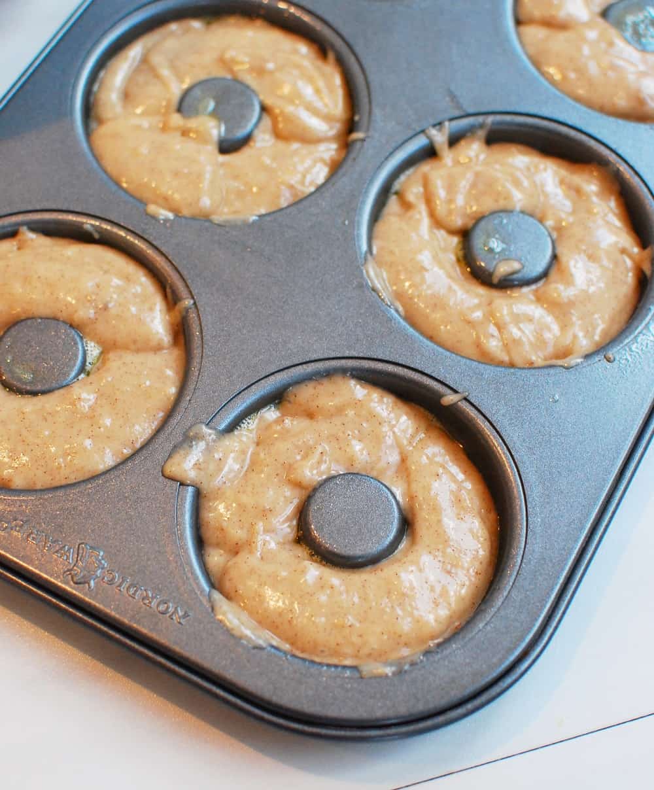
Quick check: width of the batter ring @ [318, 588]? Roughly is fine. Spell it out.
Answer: eight centimetres
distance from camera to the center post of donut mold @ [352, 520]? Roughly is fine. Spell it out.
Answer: twenty-nine centimetres
